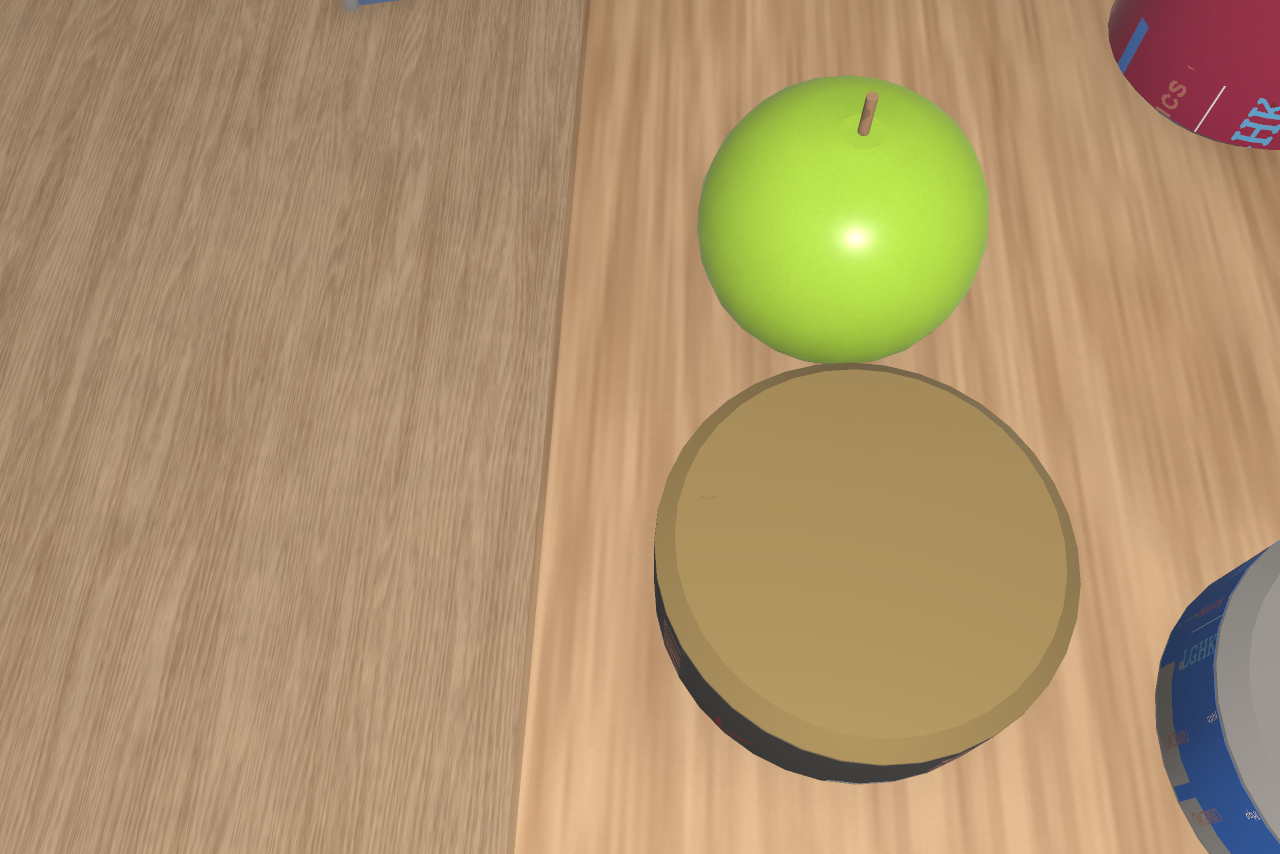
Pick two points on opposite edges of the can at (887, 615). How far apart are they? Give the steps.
Actual span ≈ 8.3 cm
Edges: (750, 386), (968, 751)
Span in pixels = sqrt((968 - 750)^2 + (751 - 386)^2) = 425 px
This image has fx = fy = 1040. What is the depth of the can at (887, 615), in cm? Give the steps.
Distance from the camera = focal length * actual span / span in pixels = 1040 * 8.3 / 425 = 20.3 cm
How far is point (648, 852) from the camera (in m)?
0.212
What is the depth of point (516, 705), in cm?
99.0
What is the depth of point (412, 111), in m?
1.324
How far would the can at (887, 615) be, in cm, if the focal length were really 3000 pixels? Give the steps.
Distance from the camera = focal length * actual span / span in pixels = 3000 * 8.3 / 425 = 58.6 cm
